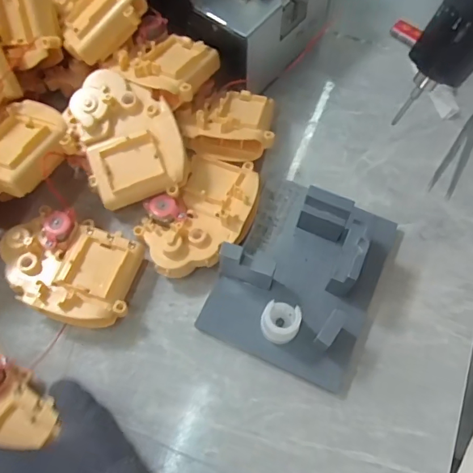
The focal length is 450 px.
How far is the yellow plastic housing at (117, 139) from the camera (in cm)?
33.0
